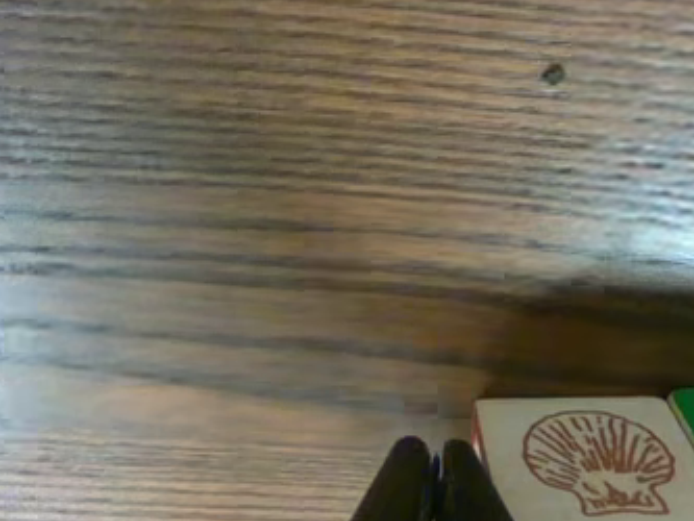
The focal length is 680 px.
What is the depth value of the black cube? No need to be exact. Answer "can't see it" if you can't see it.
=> can't see it
Tell me how far into the scene the shell cube sits, measured from the camera. No need to be exact. Answer "can't see it" if you can't see it.
=> It's about 4 inches away.
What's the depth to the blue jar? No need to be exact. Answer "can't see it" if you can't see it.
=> can't see it
